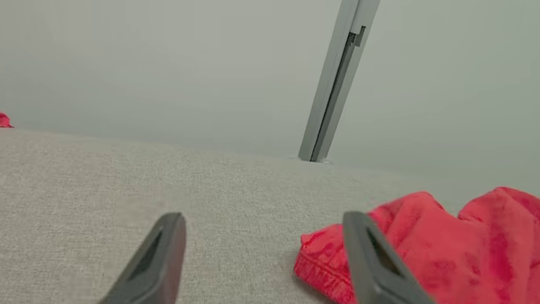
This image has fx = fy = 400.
Q1. In this photo, does the spot at (x=519, y=33) lie less than 50 inches from the point the shot was taken from? Return a boolean.
A1. true

Q2. Tell me the distance from the camera to the spot at (x=506, y=217).
A2. 10.0 inches

Q3. What's the depth to the spot at (x=116, y=197)?
A3. 12.4 inches

Q4. Seen from the camera, which is farther off, the spot at (x=110, y=5) or the spot at (x=237, y=144)?
A4. the spot at (x=237, y=144)

Q5. Give me the range from the camera to the spot at (x=434, y=64).
A5. 29.2 inches

Q6. How far does the spot at (x=212, y=147) lie from the point of view of this shot?
A6. 28.7 inches

Q7. Based on this photo, what's the distance between the spot at (x=506, y=217) and the spot at (x=110, y=5)?
A7. 22.4 inches

